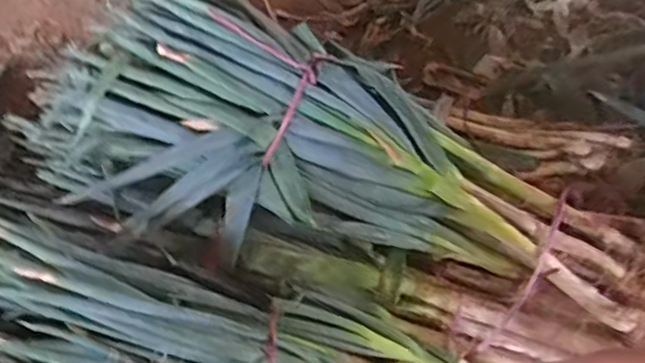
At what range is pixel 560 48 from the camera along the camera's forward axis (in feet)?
4.629

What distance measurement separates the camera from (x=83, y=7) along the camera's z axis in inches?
71.04

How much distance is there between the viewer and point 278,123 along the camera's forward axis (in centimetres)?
90.2

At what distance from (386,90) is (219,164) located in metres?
0.269

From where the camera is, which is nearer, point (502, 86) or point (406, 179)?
point (406, 179)

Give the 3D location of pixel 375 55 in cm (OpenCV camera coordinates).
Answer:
(12.9, -31.0, 154.9)

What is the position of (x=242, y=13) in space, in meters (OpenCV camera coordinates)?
(-0.133, -0.277, 1.025)

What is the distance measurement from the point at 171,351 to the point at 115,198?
0.298 m

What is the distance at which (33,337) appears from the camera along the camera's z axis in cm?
86.9

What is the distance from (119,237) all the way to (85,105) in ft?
0.700

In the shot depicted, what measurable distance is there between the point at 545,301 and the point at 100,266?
1.982ft

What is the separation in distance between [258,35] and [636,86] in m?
0.801

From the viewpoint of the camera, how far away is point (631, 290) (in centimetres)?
84.2

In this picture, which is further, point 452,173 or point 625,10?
point 625,10

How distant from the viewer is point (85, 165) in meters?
0.982

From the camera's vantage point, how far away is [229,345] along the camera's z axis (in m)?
0.754

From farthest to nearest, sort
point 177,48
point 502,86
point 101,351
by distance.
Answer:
point 502,86
point 177,48
point 101,351

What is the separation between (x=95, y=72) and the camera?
964mm

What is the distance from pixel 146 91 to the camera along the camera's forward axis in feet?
3.098

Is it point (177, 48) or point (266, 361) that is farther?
point (177, 48)

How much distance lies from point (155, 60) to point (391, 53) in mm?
713

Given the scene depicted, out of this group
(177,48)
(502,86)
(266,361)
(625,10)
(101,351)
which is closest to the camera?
(266,361)

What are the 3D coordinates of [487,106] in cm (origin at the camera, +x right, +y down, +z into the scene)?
(34.5, -15.7, 133.5)
